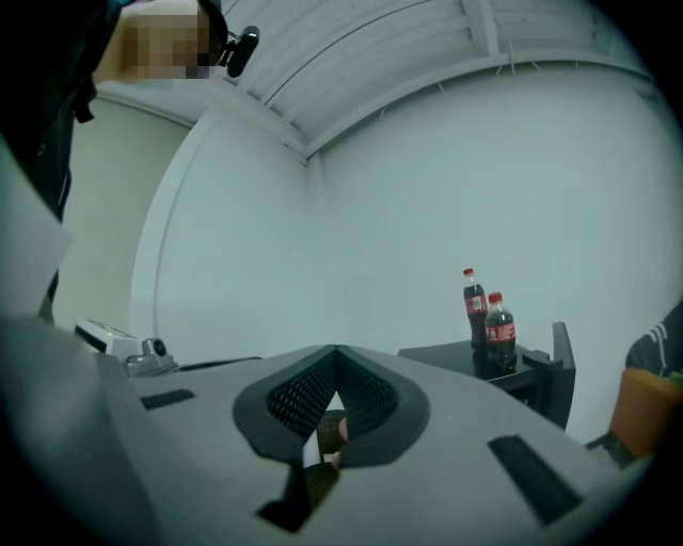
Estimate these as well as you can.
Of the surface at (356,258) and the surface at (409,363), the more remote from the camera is the surface at (356,258).
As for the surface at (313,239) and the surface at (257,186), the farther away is the surface at (313,239).
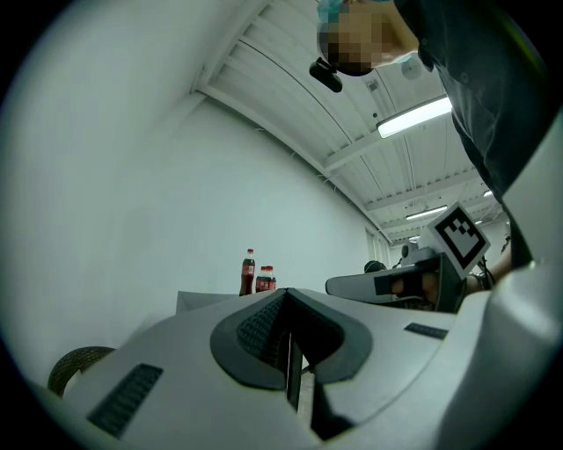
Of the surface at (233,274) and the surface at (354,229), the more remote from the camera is the surface at (354,229).
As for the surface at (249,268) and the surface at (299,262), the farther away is the surface at (299,262).
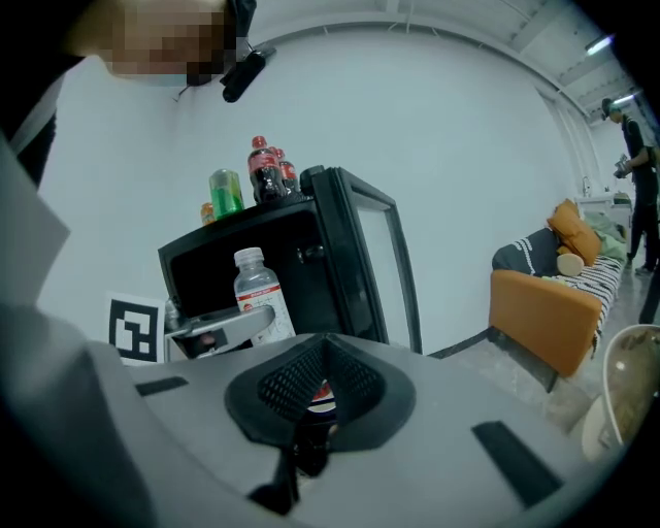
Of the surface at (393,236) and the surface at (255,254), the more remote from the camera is the surface at (393,236).
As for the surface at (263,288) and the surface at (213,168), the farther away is the surface at (213,168).
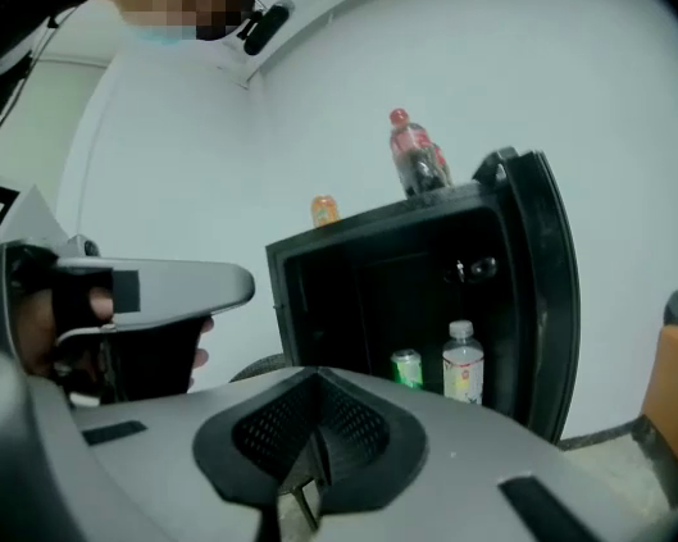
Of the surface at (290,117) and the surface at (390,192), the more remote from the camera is the surface at (290,117).
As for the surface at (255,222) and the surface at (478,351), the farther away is the surface at (255,222).
